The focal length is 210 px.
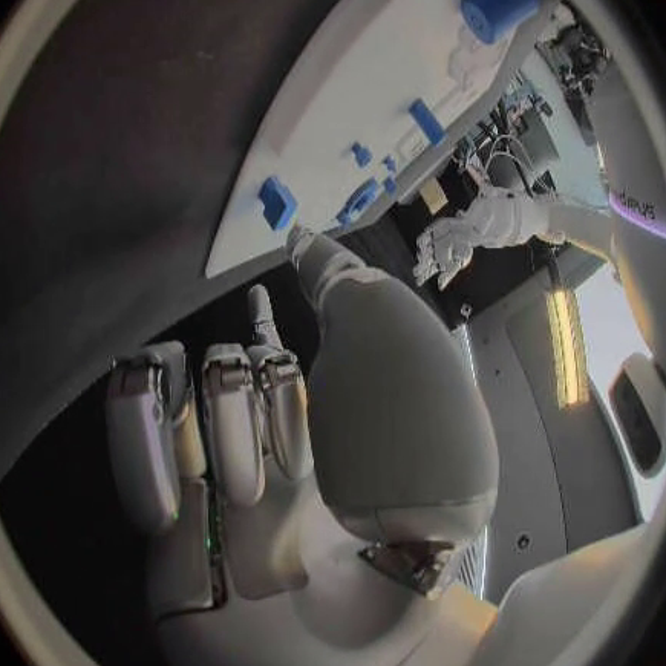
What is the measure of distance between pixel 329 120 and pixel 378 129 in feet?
0.224

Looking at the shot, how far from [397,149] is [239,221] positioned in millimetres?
230

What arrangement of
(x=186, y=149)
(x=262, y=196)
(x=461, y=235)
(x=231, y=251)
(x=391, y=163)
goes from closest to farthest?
(x=186, y=149) < (x=262, y=196) < (x=231, y=251) < (x=391, y=163) < (x=461, y=235)

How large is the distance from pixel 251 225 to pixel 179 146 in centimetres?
9.5

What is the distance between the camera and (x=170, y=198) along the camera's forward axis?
0.080 meters

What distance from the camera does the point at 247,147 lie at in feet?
0.311

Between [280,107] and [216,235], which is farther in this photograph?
[216,235]

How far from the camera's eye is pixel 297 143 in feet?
0.313

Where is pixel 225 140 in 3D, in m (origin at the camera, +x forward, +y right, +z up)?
(0.080, -0.055, 0.080)

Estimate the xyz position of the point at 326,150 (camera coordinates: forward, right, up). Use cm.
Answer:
(12.0, -0.3, 10.0)

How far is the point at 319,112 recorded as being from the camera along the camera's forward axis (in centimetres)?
8.6

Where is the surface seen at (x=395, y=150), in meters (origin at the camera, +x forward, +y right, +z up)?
(0.241, 0.092, 0.205)

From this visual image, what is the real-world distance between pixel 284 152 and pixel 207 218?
0.065m

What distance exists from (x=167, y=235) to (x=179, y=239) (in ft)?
0.041

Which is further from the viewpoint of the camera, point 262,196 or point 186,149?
point 262,196

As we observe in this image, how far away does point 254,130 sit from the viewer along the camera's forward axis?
8.8cm

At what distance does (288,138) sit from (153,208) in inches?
3.09

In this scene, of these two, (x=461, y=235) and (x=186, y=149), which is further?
(x=461, y=235)

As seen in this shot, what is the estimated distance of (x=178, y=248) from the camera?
0.370 ft

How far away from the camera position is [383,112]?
120 mm

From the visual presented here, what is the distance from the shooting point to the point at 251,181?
0.374ft

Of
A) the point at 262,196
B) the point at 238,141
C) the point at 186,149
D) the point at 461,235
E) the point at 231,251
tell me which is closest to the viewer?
the point at 186,149

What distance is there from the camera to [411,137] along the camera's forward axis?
0.705 feet
